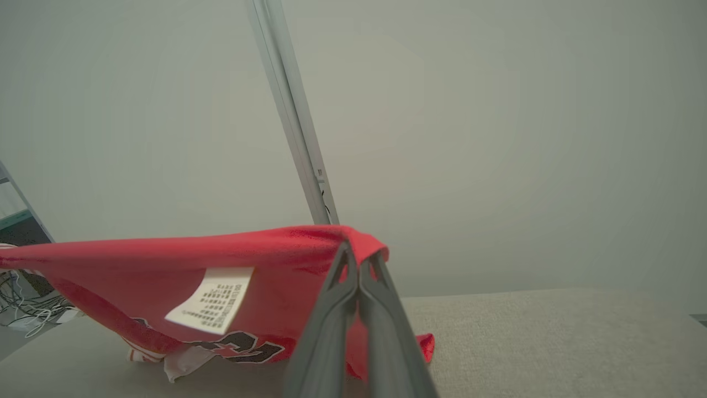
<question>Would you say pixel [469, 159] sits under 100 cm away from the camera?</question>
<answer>yes</answer>
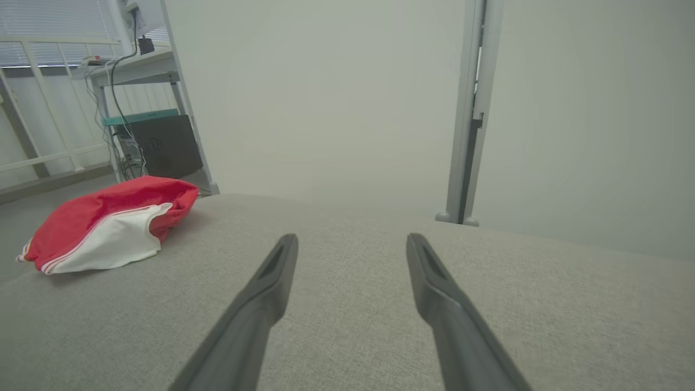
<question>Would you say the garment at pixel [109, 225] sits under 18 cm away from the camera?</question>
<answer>no</answer>
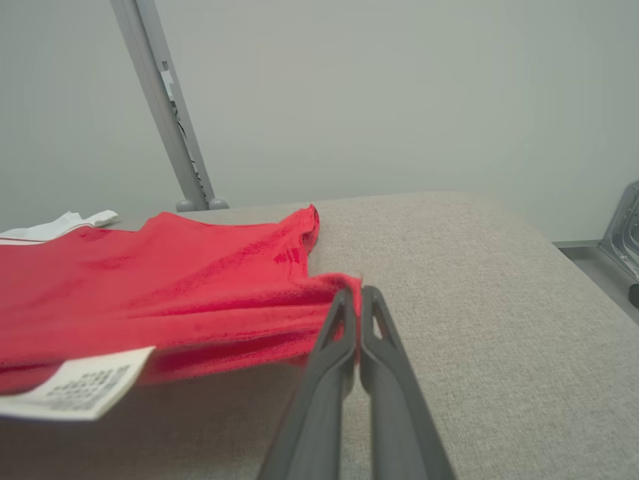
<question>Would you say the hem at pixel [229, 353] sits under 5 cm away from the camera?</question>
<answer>no</answer>
